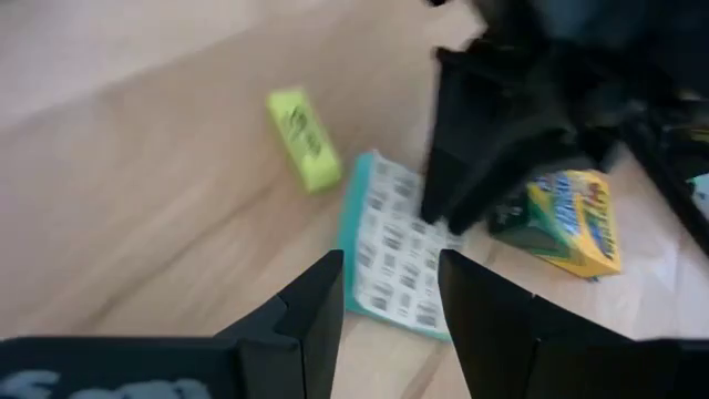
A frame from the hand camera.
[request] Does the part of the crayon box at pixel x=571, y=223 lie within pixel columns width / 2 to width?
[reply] yes
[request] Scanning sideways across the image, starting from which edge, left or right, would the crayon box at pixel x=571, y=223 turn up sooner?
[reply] right
